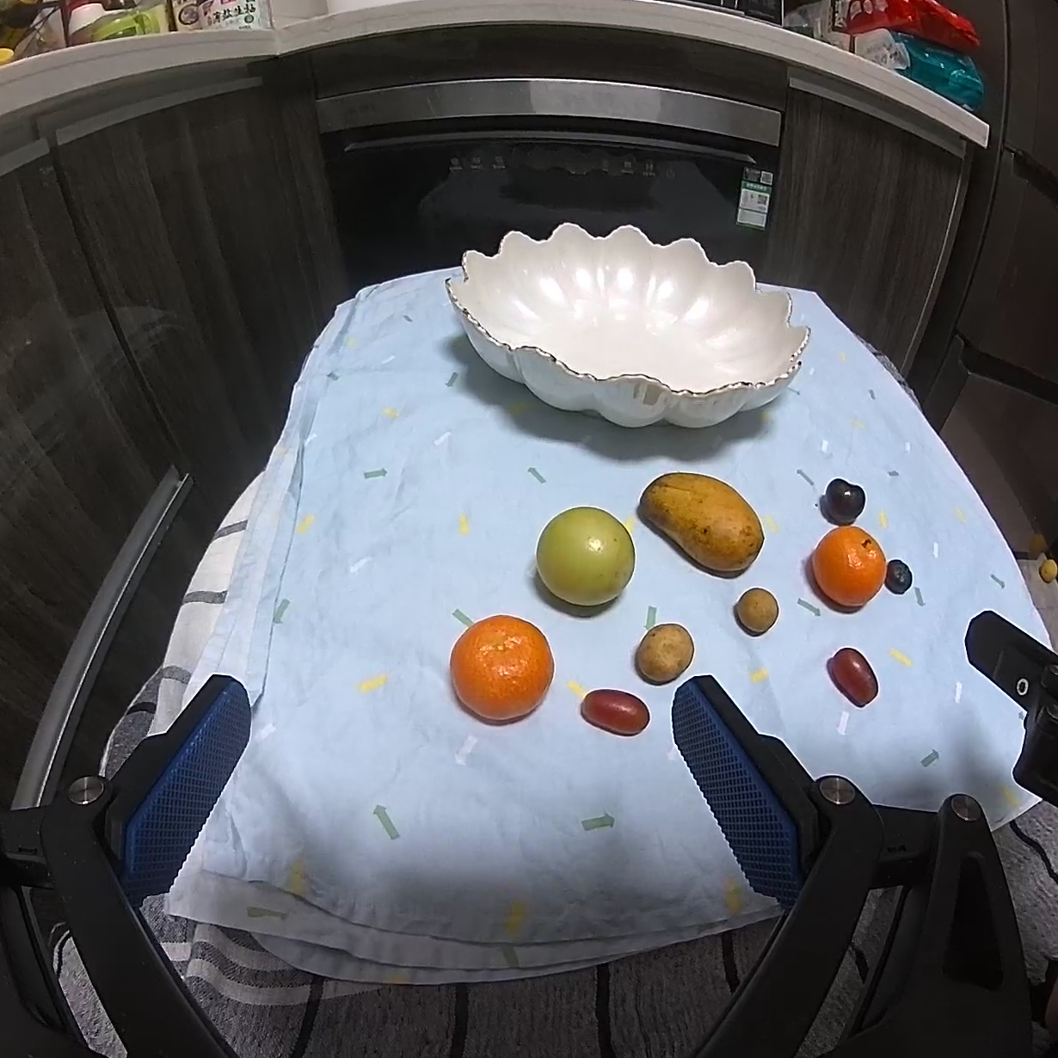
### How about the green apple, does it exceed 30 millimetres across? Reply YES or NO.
YES.

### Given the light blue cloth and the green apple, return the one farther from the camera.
My answer is the light blue cloth.

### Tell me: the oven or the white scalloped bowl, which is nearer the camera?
It looks like the white scalloped bowl is nearer.

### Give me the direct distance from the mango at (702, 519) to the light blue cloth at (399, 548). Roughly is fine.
Best guess: 165 millimetres.

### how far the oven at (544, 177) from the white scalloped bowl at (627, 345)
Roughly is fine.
Straight line: 310 millimetres.

